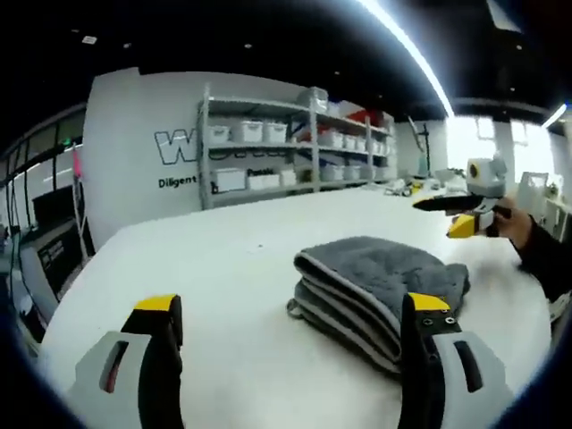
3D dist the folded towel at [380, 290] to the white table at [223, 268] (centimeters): 27.7
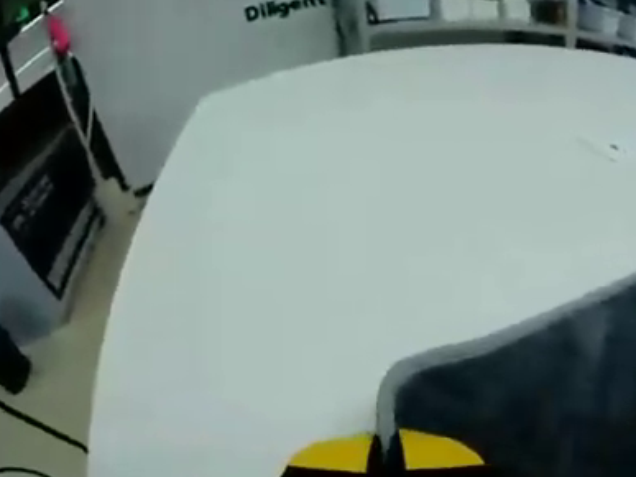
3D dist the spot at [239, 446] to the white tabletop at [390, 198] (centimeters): 19.4
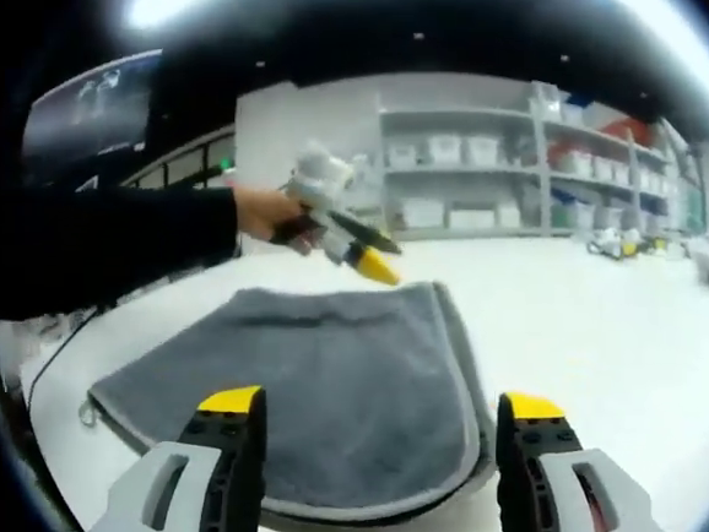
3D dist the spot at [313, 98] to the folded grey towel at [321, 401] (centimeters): 367.6
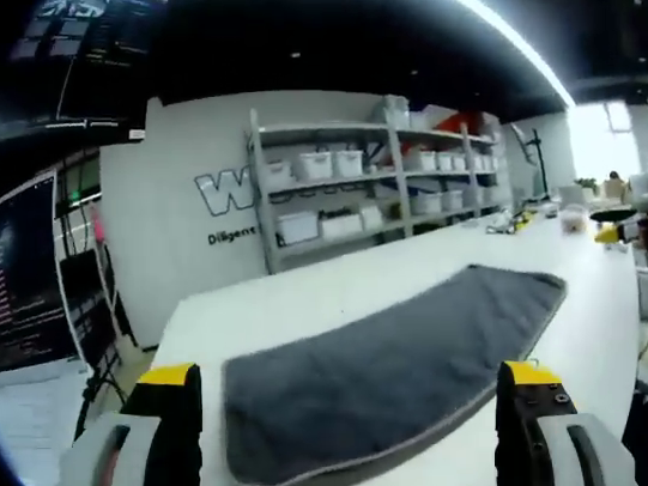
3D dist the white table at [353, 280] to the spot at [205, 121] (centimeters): 303.7
